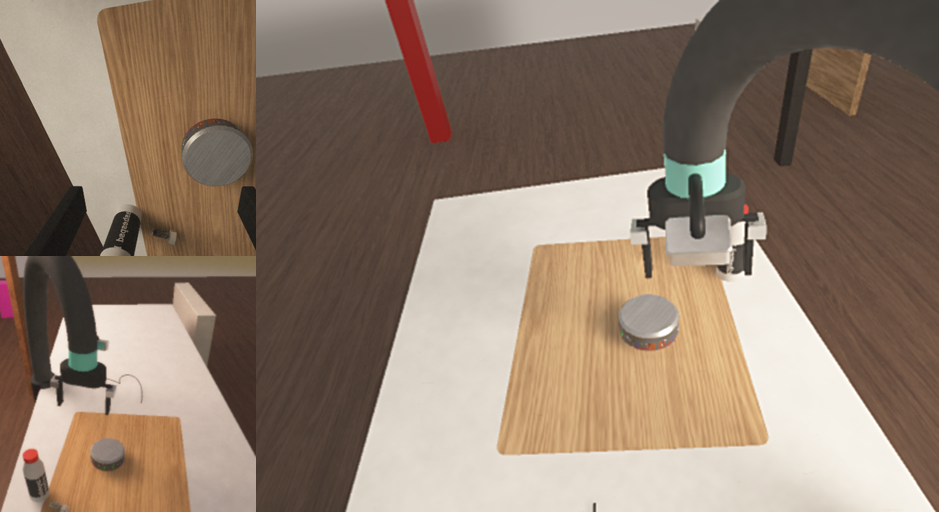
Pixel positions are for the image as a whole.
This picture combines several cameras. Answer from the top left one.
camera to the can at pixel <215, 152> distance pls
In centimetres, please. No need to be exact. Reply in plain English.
From where the picture was taken, the can at pixel <215, 152> is about 21 cm away.

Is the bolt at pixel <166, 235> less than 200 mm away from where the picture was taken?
No.

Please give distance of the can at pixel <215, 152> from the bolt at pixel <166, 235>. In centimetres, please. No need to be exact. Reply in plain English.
The distance separating the can at pixel <215, 152> and the bolt at pixel <166, 235> is roughly 18 cm.

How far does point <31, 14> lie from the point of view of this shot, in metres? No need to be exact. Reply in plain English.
In this image, the depth of point <31, 14> is roughly 0.24 m.

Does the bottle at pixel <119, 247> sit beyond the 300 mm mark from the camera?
No.

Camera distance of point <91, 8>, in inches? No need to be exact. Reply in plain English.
Point <91, 8> is at a depth of 9 in.

